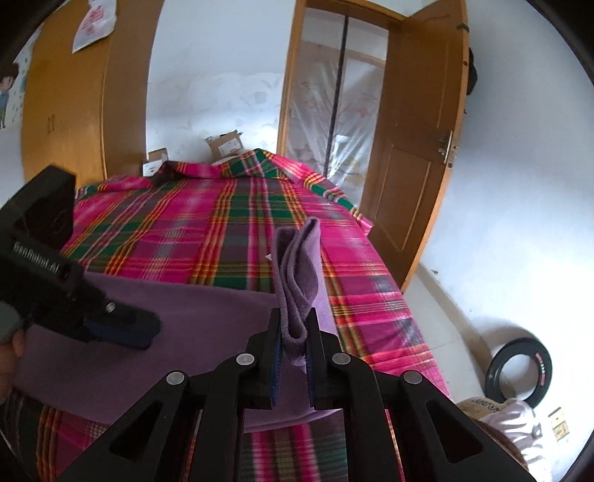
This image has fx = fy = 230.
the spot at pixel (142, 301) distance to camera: 8 inches
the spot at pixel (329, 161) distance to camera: 79 inches
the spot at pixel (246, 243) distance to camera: 13 inches
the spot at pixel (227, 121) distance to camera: 54 inches
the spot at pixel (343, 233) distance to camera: 16 inches
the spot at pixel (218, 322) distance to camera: 8 inches
